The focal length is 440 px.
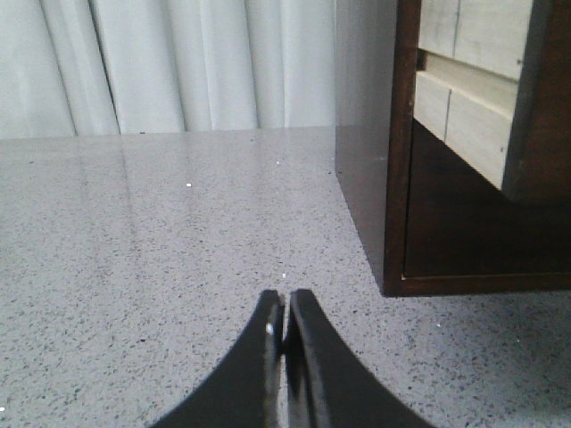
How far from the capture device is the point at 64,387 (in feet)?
0.735

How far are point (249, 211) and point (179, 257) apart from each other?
0.316ft

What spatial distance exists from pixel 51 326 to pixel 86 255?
9.0cm

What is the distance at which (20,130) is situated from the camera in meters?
0.717

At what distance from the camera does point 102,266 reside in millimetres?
336

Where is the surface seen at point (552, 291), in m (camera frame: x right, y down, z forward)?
(0.170, 0.060, 0.283)

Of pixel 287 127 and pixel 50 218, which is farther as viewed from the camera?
pixel 287 127

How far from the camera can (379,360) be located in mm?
234

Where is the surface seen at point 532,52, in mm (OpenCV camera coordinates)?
(70, -41, 127)

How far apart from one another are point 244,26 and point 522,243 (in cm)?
53.7

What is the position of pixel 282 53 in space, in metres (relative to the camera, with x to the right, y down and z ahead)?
(-0.006, -0.224, 0.694)

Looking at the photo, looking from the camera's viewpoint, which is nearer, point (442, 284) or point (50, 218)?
point (442, 284)

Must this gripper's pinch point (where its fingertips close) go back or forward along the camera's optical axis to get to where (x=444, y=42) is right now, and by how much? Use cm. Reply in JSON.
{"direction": "forward", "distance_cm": 7.9}

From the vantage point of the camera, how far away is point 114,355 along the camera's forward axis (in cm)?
24.4

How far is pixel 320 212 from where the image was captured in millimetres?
412

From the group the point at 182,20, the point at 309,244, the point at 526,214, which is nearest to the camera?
the point at 526,214

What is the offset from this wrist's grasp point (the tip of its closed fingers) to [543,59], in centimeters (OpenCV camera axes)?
(7.3, -7.2, 0.8)

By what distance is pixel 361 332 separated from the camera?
0.834 ft

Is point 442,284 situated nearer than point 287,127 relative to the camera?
Yes

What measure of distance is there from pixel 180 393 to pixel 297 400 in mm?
149

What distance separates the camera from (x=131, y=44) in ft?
2.199

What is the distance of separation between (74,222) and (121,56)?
1.180 feet

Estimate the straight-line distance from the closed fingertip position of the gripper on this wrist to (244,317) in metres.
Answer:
0.161

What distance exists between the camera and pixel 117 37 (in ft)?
2.183

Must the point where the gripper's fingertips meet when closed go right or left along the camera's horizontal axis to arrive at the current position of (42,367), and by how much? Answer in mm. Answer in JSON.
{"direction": "left", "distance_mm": 130}

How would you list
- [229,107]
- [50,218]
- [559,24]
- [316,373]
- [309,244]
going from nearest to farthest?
[316,373], [559,24], [309,244], [50,218], [229,107]

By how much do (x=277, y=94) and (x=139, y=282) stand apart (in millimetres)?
475
